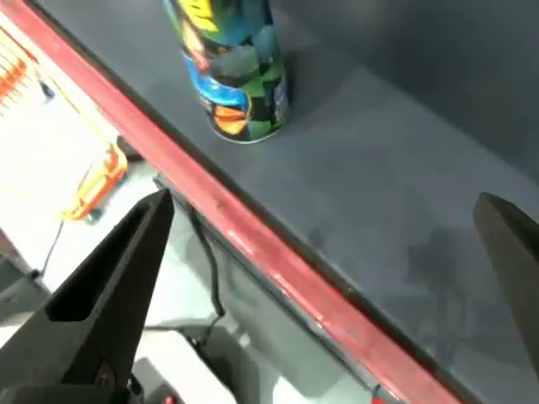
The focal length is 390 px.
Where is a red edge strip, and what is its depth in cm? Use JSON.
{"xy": [355, 333], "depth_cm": 27.1}
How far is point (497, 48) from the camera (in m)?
0.334
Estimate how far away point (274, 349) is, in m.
1.182
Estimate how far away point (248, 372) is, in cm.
116.8
